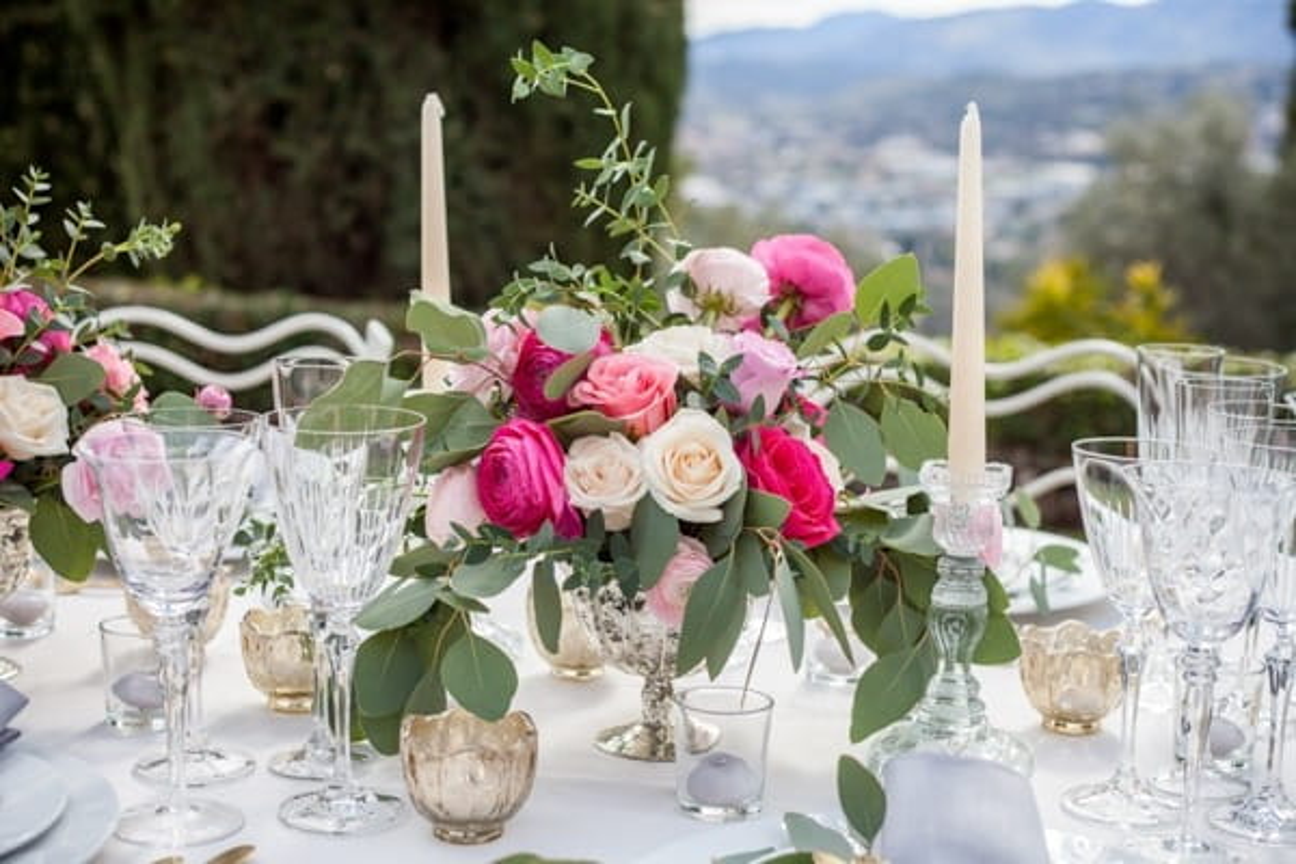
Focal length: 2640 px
the glass candlestick holder near (957, 627) depth estimate ... 1.40 metres
dist the gold mercury glass votive near (467, 772) to the glass candlestick holder near (957, 627) ... 0.27 metres
the clear glass candle holder near (722, 750) → the surface at (763, 523) length ... 0.12 metres
the wine glass near (344, 560) depth from viewpoint ... 1.34 metres
distance the tall taper candle near (970, 314) to the wine glass near (344, 560) ... 0.36 metres
the floral centerpiece near (668, 454) depth ... 1.37 metres
